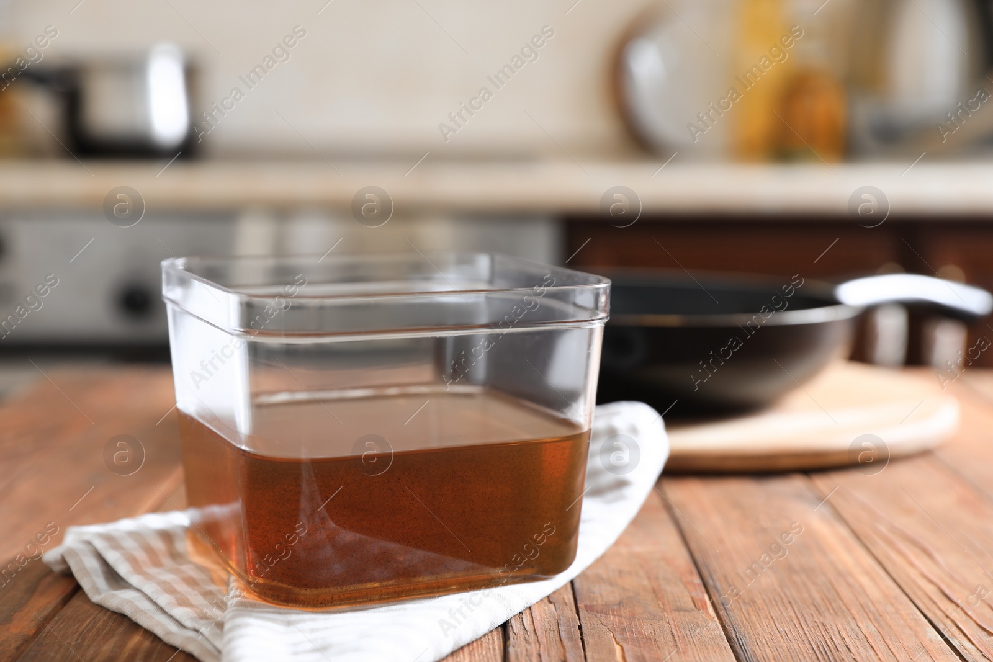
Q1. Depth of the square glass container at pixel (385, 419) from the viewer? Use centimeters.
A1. Roughly 54.7 cm from the viewpoint.

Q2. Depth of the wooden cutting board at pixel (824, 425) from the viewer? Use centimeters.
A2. Roughly 77.2 cm from the viewpoint.

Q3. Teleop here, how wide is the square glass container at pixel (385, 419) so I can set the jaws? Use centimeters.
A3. Maybe 13.9 cm.

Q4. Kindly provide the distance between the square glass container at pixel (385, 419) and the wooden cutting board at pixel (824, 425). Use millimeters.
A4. My estimate is 326 mm.

